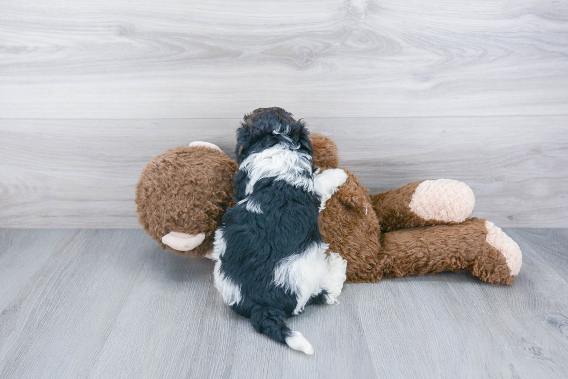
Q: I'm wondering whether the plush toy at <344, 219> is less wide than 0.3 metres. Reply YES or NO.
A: YES
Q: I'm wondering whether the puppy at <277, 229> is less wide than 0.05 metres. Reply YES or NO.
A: NO
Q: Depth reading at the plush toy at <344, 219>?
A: 0.71 metres
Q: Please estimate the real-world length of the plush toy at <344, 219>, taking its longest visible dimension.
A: 0.50 metres
